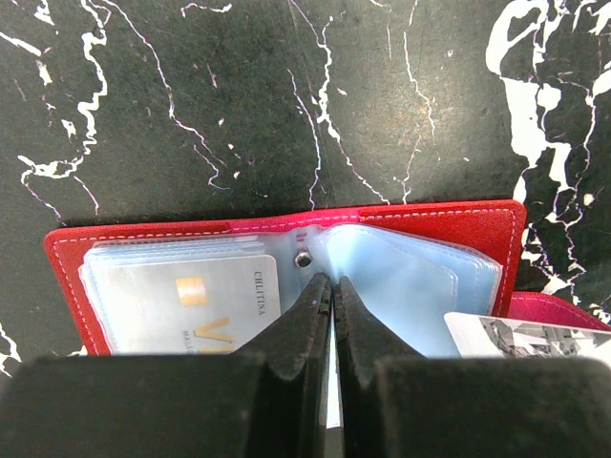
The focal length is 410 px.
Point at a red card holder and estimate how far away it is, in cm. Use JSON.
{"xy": [481, 224], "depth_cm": 14.5}
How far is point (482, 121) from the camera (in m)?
0.130
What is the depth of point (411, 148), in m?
0.132
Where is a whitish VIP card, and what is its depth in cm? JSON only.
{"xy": [186, 305], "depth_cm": 14.4}
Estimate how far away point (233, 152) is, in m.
0.126
